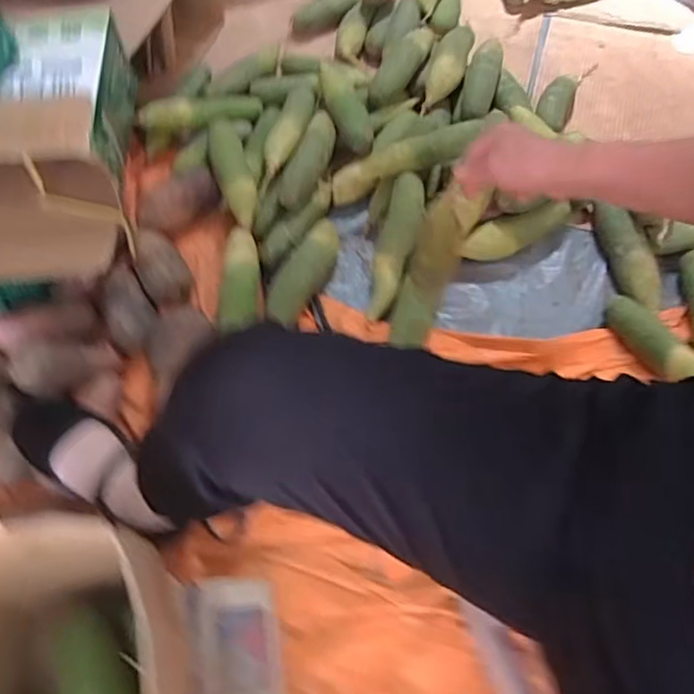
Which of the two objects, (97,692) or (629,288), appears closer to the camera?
(97,692)

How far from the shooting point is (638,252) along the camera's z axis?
0.91 meters

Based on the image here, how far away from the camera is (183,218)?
0.93 m

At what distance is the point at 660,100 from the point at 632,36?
201 millimetres

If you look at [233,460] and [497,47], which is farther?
[497,47]

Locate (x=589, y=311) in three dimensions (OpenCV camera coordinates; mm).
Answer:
(358, -58, 918)

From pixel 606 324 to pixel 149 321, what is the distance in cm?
66.0

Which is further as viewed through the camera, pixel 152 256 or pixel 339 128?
pixel 339 128

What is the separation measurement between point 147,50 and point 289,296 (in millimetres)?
593

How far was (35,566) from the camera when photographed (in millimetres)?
458

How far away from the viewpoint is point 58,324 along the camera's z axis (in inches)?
31.25

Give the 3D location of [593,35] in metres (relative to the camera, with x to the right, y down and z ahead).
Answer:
(0.510, -0.650, 1.213)

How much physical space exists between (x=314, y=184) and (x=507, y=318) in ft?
1.20

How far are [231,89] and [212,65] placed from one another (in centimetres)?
21.5

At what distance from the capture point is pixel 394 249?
3.006 ft

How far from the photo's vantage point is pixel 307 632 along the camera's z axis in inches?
28.09

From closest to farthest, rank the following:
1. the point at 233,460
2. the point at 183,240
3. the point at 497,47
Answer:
the point at 233,460
the point at 183,240
the point at 497,47

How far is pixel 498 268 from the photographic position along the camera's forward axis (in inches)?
37.41

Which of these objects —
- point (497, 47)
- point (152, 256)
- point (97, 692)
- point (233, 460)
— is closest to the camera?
point (233, 460)

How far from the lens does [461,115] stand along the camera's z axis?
1012 millimetres

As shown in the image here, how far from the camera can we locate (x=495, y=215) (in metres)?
0.92

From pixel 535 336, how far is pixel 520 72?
66.3 cm

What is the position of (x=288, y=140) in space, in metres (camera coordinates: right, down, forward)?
(-0.100, -0.355, 0.982)
